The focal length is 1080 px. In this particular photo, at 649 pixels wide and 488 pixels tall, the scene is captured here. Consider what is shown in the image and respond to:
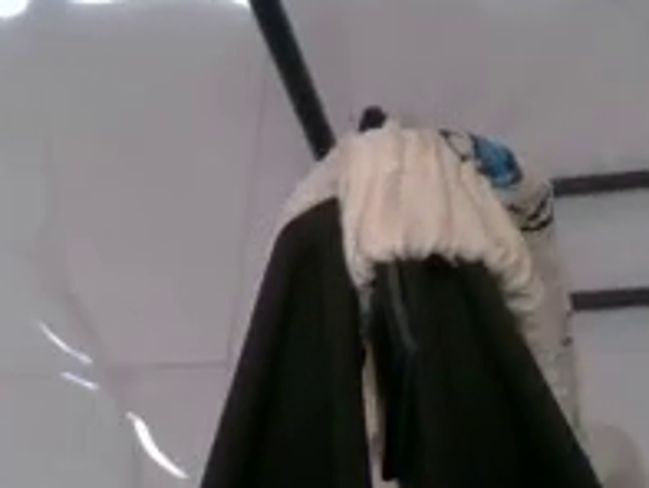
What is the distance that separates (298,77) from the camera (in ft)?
2.81

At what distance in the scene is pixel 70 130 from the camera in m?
1.39

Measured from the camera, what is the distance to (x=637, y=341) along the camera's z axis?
108.2 cm

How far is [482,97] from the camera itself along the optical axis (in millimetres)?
1296

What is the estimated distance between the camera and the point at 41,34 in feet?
4.88

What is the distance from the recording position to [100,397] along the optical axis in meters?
1.19

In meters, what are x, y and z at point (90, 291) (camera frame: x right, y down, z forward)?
(-0.278, 0.057, 1.261)

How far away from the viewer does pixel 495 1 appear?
53.80 inches

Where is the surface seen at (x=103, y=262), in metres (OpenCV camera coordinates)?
(-0.267, 0.022, 1.281)

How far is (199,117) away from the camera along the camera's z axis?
1360 mm

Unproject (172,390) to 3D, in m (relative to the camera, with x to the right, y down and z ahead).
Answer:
(-0.168, 0.161, 1.171)

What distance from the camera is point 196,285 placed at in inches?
48.70
